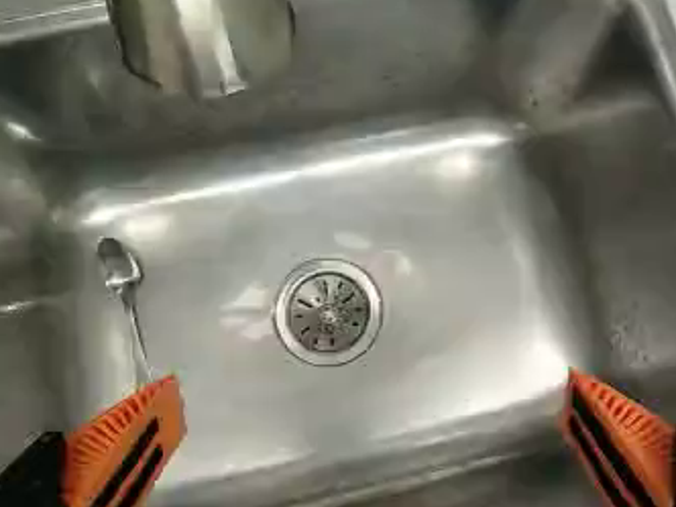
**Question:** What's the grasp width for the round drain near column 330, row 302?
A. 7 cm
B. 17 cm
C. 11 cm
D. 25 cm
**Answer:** C. 11 cm

